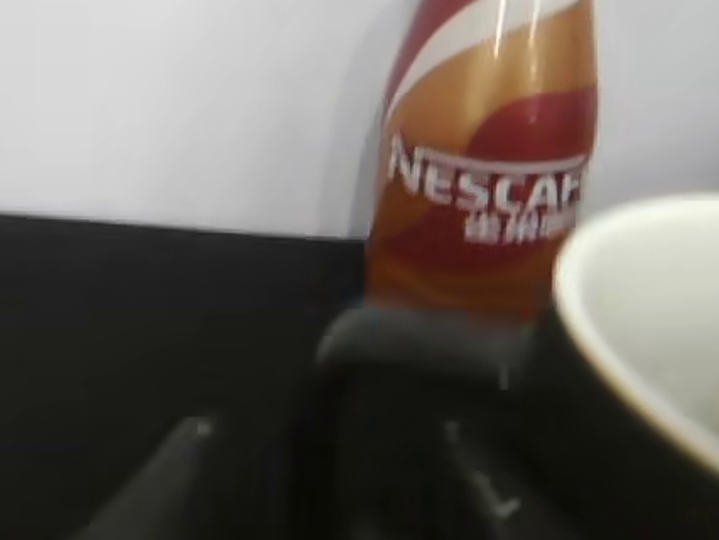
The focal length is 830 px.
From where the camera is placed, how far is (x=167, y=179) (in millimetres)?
287

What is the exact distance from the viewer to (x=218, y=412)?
202 mm

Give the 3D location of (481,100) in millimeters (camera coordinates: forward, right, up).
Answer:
(200, 29, 41)

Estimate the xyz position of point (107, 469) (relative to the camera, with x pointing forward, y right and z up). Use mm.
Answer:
(182, -56, -44)

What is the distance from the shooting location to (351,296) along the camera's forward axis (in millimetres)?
259

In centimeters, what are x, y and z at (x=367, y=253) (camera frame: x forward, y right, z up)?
(24.0, 0.2, 0.5)

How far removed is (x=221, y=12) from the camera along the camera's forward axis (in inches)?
10.24

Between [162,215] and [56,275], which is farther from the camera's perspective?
[162,215]

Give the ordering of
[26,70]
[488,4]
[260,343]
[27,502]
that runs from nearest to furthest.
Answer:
[27,502]
[488,4]
[260,343]
[26,70]

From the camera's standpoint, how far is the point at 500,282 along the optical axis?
0.712ft

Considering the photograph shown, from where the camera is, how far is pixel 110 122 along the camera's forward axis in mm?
277

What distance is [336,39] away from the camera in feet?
0.87

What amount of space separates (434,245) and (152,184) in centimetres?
12.0

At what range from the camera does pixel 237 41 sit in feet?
0.87

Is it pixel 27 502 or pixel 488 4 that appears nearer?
pixel 27 502

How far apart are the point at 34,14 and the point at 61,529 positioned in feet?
0.56

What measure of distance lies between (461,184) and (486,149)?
1.1 cm

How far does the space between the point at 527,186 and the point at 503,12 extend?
42mm

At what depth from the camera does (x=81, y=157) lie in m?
0.28

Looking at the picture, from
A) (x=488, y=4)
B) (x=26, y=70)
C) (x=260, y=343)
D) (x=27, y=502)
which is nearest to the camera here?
(x=27, y=502)

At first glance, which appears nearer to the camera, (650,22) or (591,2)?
(591,2)

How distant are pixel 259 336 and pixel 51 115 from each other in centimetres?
11.3
